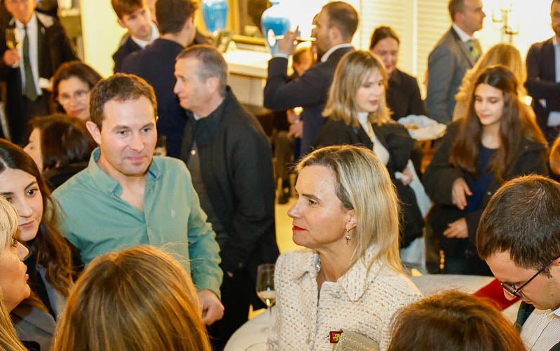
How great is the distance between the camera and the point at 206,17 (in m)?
8.13

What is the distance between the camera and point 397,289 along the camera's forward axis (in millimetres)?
2179

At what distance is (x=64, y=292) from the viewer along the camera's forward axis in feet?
8.40

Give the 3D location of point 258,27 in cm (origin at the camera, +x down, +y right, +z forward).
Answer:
(-148, -22, 820)

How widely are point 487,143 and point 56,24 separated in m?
3.79

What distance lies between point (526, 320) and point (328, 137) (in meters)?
1.95

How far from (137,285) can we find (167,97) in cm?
340

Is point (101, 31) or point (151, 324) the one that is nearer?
point (151, 324)

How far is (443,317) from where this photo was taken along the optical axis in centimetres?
138

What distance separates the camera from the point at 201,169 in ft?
12.0

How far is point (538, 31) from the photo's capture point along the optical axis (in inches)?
241

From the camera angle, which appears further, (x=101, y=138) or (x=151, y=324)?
(x=101, y=138)

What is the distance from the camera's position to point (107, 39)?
9626 millimetres

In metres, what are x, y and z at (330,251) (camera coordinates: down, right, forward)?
(0.21, 0.14, 2.27)

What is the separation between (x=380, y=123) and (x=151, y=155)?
1550 mm

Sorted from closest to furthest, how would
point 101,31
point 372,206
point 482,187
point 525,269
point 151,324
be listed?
point 151,324 → point 525,269 → point 372,206 → point 482,187 → point 101,31

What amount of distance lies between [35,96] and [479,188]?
375cm

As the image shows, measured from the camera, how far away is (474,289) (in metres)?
3.10

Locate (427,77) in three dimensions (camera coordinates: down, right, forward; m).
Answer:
(-0.67, 1.01, 5.57)

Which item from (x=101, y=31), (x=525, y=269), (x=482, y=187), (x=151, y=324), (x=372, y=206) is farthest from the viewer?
(x=101, y=31)

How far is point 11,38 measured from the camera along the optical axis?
6261 millimetres

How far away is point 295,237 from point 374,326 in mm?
331

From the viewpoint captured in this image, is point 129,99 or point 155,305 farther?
point 129,99
